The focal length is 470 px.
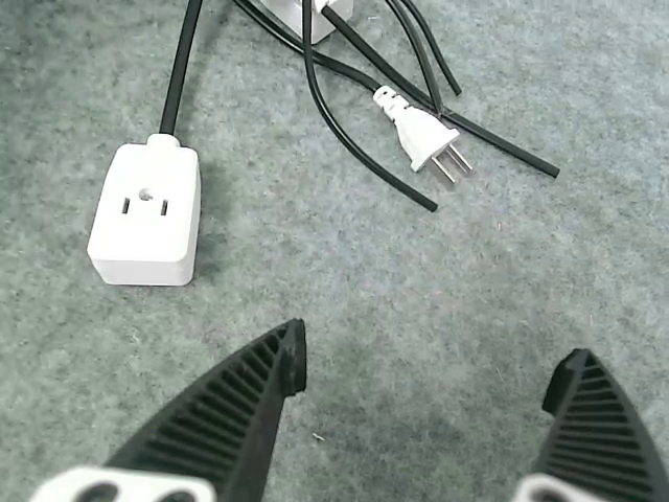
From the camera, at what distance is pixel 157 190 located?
0.521ft

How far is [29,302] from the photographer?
0.522ft

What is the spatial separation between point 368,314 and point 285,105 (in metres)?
0.100

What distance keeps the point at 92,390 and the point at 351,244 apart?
102mm

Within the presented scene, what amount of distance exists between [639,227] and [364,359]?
0.144 m

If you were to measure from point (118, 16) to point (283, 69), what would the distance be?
76mm

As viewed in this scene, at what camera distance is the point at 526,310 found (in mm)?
188

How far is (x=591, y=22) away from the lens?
27.2cm

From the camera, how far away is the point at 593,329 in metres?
0.190

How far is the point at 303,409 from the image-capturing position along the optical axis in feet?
0.523

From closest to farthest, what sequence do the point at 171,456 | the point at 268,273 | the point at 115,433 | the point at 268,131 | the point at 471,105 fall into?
the point at 171,456, the point at 115,433, the point at 268,273, the point at 268,131, the point at 471,105

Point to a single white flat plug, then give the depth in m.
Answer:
(418, 131), 0.200 m

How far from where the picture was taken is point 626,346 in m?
0.190

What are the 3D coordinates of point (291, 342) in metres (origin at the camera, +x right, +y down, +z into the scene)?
(-0.013, 0.022, 0.117)

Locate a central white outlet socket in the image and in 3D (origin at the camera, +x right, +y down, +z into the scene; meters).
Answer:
[146, 215], at (-0.064, -0.012, 0.154)

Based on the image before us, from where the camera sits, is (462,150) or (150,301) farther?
(462,150)

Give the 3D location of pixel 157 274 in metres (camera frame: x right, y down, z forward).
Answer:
(-0.062, 0.007, 0.156)

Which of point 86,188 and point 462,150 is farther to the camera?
point 462,150

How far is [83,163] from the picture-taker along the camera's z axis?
18.1 centimetres
